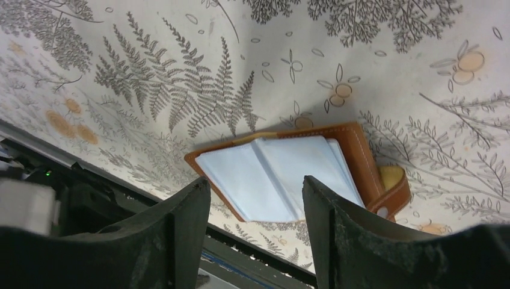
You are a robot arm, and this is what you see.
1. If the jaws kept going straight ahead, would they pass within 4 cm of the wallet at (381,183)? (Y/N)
N
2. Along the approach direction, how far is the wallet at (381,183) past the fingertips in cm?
Only counting the approach direction, the wallet at (381,183) is forward of the fingertip plane by 1.4 cm.
